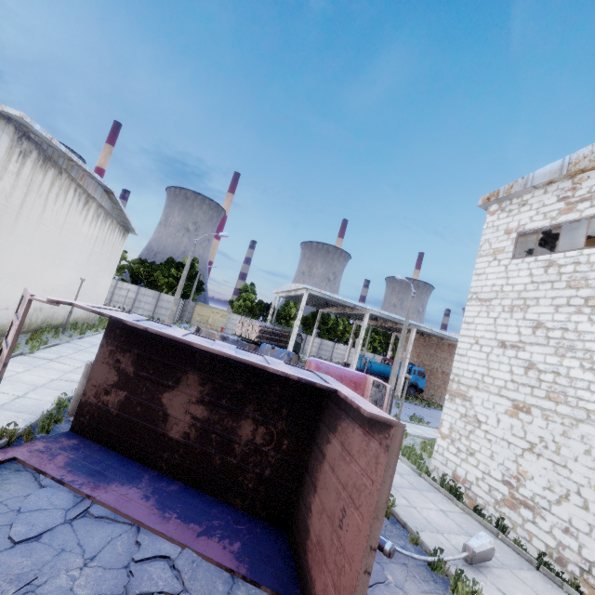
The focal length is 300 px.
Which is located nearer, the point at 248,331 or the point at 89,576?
the point at 89,576

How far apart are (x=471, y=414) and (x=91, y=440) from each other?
37.3ft

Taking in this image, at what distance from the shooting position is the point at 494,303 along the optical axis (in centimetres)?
1081

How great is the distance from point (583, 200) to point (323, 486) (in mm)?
11095

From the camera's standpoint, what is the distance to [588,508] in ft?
22.8

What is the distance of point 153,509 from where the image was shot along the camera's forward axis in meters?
5.28

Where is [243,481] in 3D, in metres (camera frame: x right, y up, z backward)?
(-1.10, -3.71, -6.01)

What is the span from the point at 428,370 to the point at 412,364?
174 inches

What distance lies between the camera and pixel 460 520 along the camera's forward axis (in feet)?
27.7

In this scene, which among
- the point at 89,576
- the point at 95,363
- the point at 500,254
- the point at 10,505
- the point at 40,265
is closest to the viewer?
the point at 89,576

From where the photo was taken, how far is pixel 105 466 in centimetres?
608

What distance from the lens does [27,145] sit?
432 inches

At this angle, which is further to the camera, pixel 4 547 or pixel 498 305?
pixel 498 305

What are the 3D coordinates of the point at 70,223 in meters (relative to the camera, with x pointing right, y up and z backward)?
(-11.93, 3.88, -15.61)

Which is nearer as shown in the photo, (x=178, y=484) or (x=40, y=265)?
(x=178, y=484)

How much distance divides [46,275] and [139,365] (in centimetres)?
1240

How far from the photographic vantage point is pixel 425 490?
9.80m

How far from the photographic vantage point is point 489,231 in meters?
12.0

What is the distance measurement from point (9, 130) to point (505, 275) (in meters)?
17.8

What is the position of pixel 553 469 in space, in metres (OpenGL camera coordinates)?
(6.69, -4.50, -7.77)

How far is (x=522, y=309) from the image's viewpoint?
32.1 feet

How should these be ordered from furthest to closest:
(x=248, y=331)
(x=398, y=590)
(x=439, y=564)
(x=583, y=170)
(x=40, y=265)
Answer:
(x=248, y=331)
(x=40, y=265)
(x=583, y=170)
(x=439, y=564)
(x=398, y=590)

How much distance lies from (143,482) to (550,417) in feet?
33.7
